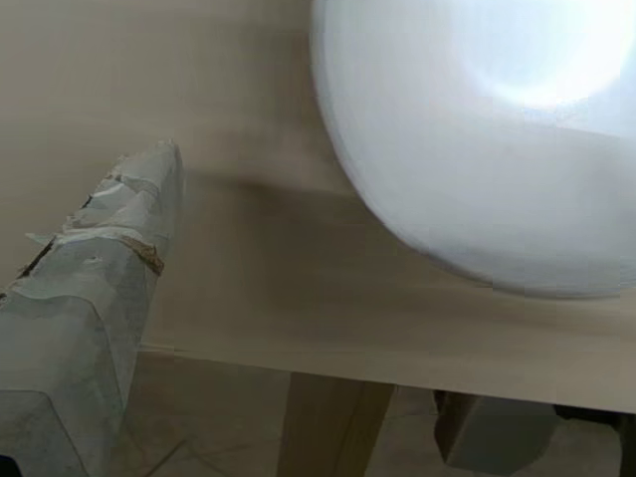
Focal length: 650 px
Prompt: Give me the range from the camera to the spot at <586, 55>. [centimetres]
Response: Roughly 17.0 cm.

Prompt: Give the depth of the dish seen at <604, 41> relative to the camera. [centimetres]
Response: Roughly 16.8 cm.

